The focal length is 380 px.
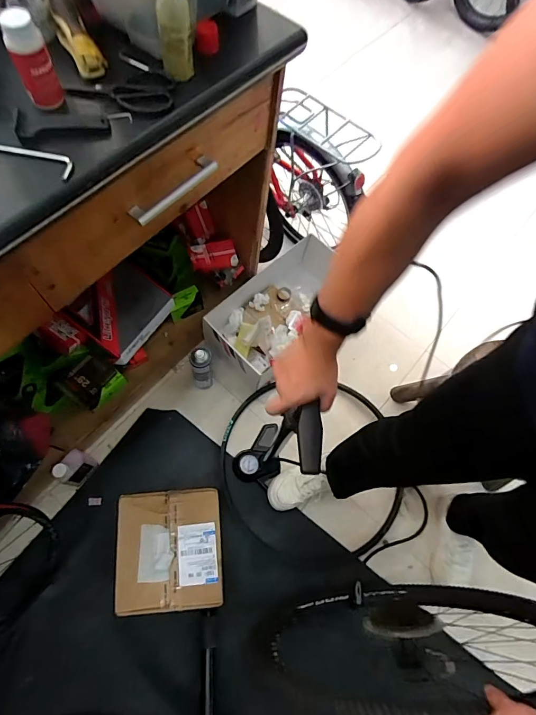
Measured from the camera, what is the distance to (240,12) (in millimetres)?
670

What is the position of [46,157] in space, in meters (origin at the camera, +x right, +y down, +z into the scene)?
(-0.287, -0.257, 0.475)

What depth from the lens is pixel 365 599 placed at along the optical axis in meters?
1.078

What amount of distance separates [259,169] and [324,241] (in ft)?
1.787

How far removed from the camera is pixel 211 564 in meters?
0.995

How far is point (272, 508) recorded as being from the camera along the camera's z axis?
3.853 feet

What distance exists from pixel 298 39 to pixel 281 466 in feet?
3.434

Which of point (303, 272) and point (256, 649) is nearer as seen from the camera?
point (256, 649)

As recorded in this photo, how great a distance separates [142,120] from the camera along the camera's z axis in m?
0.526

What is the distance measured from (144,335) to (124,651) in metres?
0.835

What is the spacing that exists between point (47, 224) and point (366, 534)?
3.772 feet

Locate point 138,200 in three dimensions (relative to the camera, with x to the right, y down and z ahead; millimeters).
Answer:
(-232, -276, 661)

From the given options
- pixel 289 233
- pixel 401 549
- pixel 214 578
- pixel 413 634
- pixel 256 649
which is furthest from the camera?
pixel 289 233

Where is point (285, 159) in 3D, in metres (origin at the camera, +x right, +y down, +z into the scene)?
(0.054, -0.660, 1.285)

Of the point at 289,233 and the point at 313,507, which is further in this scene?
the point at 289,233

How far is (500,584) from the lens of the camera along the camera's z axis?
975mm

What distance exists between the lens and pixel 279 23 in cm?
66.6

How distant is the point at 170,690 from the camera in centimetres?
90.9

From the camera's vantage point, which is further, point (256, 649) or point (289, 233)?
point (289, 233)

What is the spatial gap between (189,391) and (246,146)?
77.1cm

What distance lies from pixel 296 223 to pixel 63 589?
56.43 inches

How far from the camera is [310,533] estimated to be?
1.162 m

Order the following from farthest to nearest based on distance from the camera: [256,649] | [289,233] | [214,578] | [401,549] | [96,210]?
1. [289,233]
2. [401,549]
3. [214,578]
4. [256,649]
5. [96,210]
